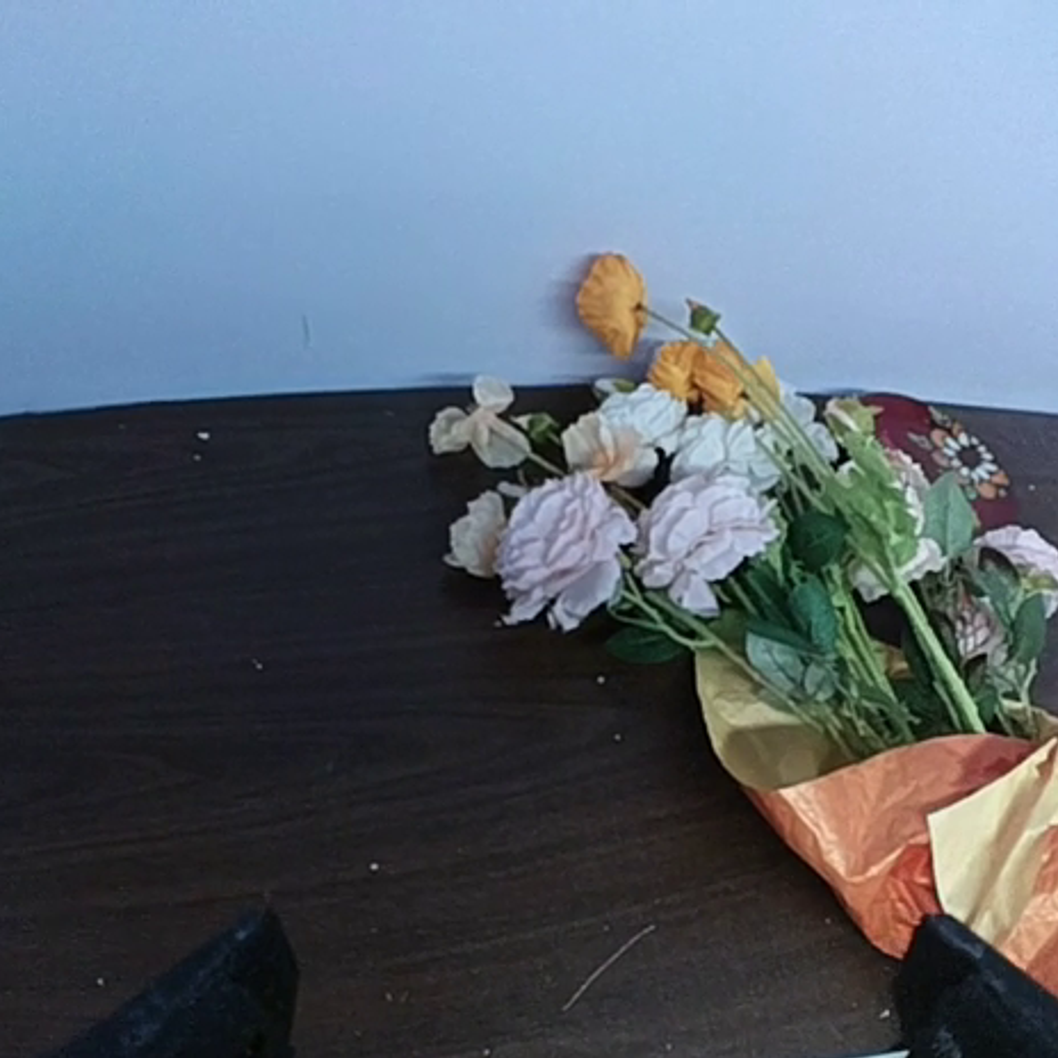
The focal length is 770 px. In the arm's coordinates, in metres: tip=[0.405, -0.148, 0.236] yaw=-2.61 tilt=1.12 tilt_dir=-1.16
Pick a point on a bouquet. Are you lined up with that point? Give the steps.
Bouquet: pixel (799, 687)
Where the gripper would land if lowered vertically: (460, 1044)
Error right in the picture ≈ 0.142 m
Error up in the picture ≈ 0.161 m
Picture right, in the arm's axes = (cos(yaw), sin(yaw)) = (cos(-2.61), sin(-2.61)) = (-0.862, -0.507)
Picture up, in the arm's axes = (-sin(yaw), cos(yaw)) = (0.507, -0.862)
Move = error right × picture right + error up × picture up = 0.142 × (-0.862, -0.507) + 0.161 × (0.507, -0.862) = (-0.041, -0.211) m
Goal = tip + move = (0.405, -0.148) + (-0.041, -0.211) = (0.364, -0.359) m
Distance to move = √((-0.041)² + (-0.211)²) = 0.215 m
Lined up (within 0.02 m)? 0.215 ≥ 0.02, so no
